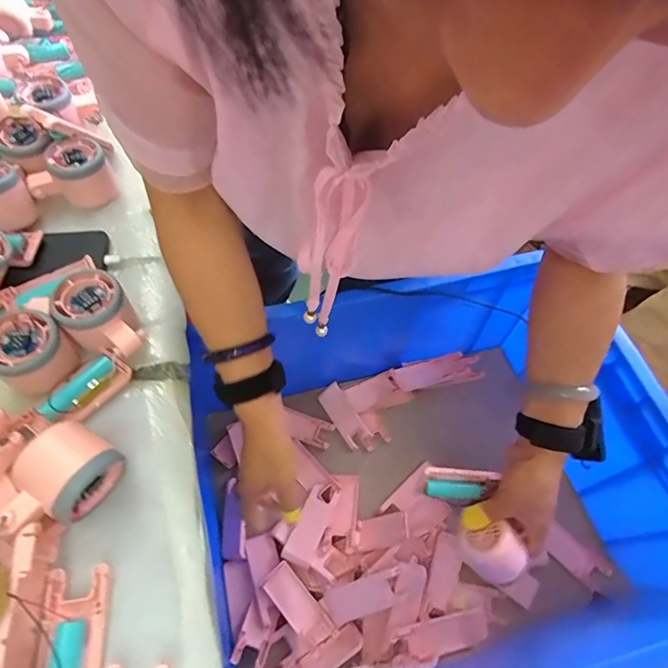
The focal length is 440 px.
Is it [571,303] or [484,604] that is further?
[484,604]

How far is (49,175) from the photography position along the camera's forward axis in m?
0.473

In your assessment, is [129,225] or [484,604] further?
[484,604]

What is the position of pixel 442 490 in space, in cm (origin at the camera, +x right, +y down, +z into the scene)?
(11.8, 17.1, 48.5)

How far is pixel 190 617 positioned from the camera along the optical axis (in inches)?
12.78

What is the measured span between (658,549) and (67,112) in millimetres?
847

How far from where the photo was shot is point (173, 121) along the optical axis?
10.64 inches

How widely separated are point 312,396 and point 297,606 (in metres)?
0.286

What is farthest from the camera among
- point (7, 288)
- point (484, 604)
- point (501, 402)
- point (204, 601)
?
point (501, 402)

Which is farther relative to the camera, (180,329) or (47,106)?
(47,106)

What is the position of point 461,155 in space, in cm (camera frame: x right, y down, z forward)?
(7.4, -10.3, 25.6)

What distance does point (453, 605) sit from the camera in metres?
0.539

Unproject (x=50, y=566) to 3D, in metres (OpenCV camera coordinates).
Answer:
(-0.203, 0.167, 0.319)

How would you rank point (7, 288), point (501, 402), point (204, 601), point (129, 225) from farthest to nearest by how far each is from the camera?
point (501, 402)
point (129, 225)
point (7, 288)
point (204, 601)

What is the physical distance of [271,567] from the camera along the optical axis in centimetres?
55.4

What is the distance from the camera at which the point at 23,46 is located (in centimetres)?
57.9

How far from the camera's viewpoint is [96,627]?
306mm

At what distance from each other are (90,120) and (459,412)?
2.362 feet

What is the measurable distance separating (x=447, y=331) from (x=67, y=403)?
48.7 centimetres

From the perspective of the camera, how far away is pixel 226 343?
387 mm

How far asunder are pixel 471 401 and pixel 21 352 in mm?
690

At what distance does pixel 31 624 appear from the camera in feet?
0.999

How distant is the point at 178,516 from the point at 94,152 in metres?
0.381
